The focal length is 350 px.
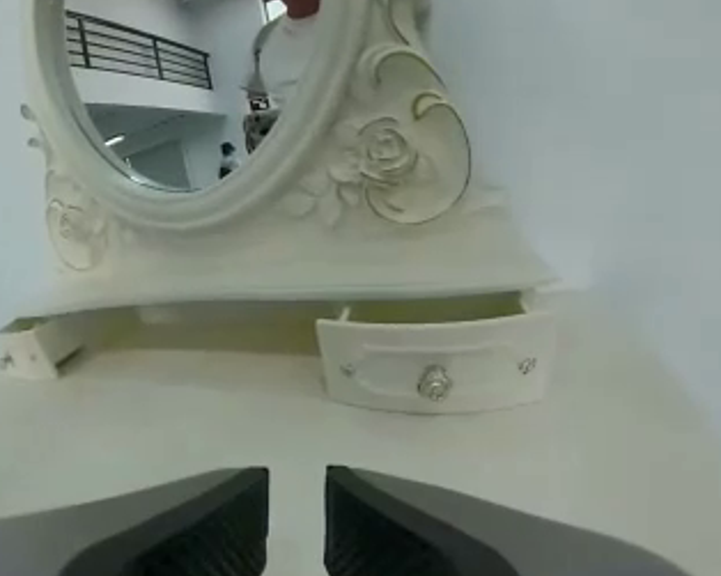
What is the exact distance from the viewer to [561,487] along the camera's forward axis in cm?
18.6

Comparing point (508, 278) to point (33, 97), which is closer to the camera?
point (508, 278)

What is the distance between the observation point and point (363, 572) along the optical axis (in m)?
0.08

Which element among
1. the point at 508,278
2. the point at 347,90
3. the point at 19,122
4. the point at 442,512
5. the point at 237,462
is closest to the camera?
the point at 442,512

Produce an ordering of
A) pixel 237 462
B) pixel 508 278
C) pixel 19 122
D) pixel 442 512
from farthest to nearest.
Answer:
1. pixel 19 122
2. pixel 508 278
3. pixel 237 462
4. pixel 442 512

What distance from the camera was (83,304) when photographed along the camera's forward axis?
360 mm

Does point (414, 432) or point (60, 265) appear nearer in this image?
point (414, 432)

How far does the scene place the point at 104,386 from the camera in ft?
1.09

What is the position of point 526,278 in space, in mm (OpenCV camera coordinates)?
(127, -8, 259)

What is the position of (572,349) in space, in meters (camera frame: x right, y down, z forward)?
(0.205, 0.057, 0.314)

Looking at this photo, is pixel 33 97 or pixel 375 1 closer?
pixel 375 1

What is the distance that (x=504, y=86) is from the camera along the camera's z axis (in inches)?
12.87

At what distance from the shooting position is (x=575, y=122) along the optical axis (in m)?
0.33

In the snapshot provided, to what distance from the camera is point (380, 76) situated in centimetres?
32.8

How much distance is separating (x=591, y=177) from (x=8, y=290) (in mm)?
1205

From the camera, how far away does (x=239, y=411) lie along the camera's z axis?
285 millimetres

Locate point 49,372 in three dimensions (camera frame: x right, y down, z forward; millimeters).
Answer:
(-416, 113, 346)

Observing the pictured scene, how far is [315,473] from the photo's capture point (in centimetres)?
21.7

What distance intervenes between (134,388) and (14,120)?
601 mm

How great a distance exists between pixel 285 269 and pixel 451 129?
0.22 metres

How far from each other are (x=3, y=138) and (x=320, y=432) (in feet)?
2.70

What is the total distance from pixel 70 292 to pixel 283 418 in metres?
0.42

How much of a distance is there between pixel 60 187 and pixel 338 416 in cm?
56.6
